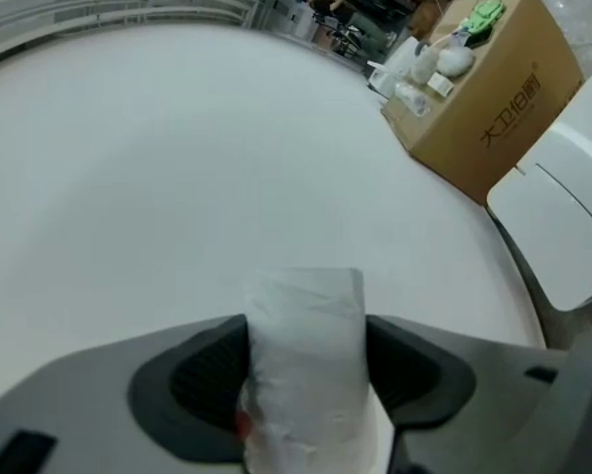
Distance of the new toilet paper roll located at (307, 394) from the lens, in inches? The new toilet paper roll located at (307, 394) sits about 2.7 in away.
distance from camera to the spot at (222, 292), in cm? That's 18.2 cm.
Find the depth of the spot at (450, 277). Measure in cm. It's roughly 35.4 cm from the lens.
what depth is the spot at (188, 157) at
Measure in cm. 25.1 cm, roughly.
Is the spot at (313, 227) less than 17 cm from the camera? nope
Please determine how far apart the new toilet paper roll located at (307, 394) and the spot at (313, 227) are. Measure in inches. 8.9 in or so.
